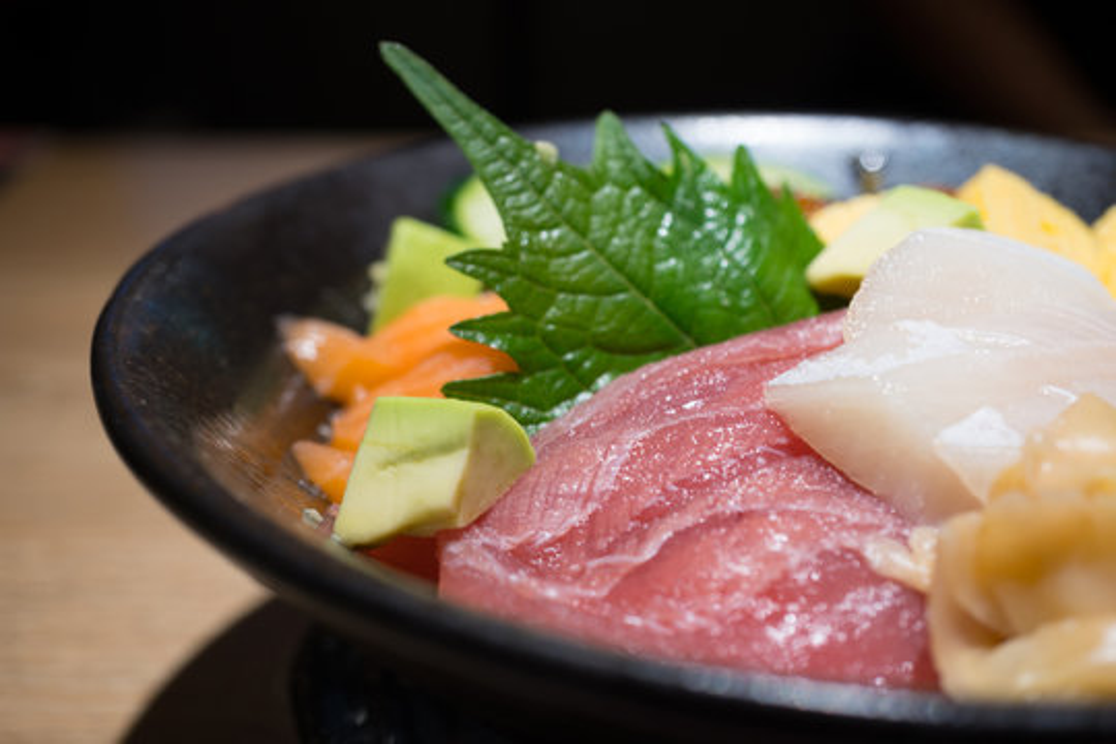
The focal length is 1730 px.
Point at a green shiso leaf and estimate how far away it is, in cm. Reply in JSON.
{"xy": [612, 255], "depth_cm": 24.9}
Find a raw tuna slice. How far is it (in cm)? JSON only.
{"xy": [697, 530], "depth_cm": 19.7}
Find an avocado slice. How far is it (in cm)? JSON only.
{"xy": [428, 468], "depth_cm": 20.2}
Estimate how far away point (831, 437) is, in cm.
20.1
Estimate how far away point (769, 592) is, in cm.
18.9
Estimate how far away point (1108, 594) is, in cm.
17.4
